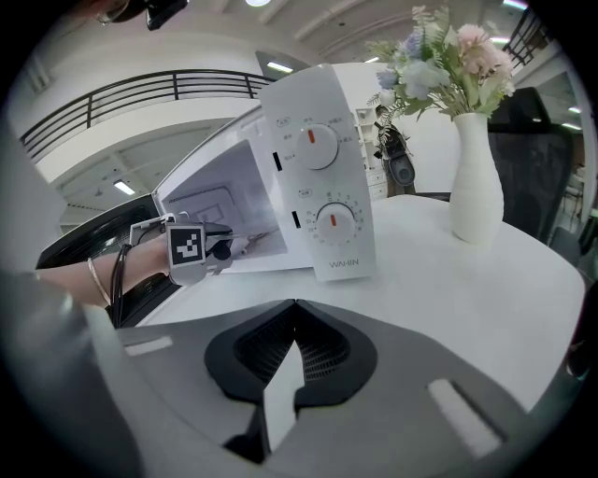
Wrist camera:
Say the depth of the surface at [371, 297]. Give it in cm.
Approximately 16.4 centimetres
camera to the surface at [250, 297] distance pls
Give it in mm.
Approximately 227 millimetres
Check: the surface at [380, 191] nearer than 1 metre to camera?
No
